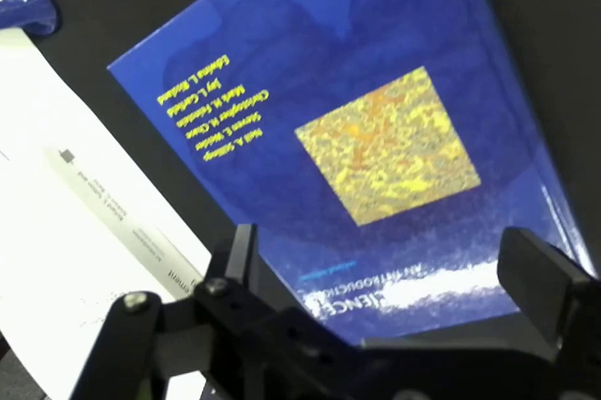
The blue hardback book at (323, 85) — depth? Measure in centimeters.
Approximately 22.3 cm.

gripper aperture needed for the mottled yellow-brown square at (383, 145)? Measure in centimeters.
Approximately 7.3 cm.

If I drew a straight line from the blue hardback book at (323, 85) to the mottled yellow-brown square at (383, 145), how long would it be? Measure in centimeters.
Approximately 4.6 cm.

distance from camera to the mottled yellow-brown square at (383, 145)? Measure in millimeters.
Approximately 235 mm.

